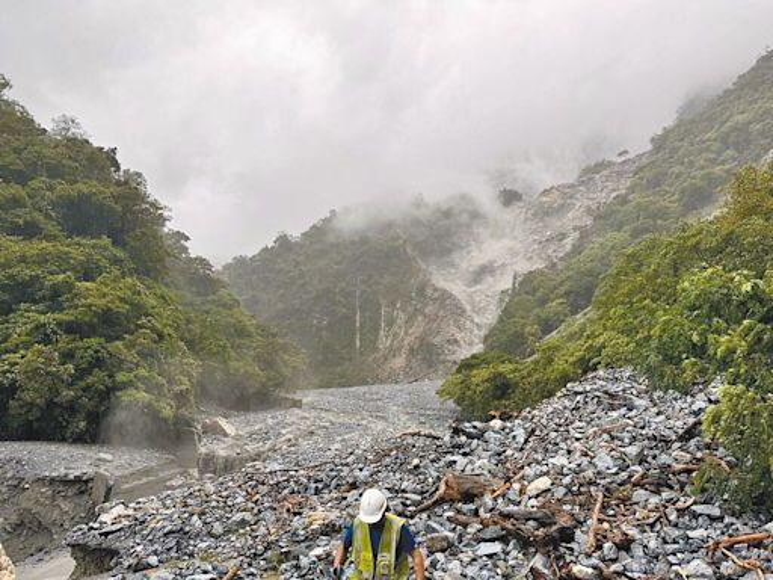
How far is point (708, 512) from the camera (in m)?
6.71
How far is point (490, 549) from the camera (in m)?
7.31
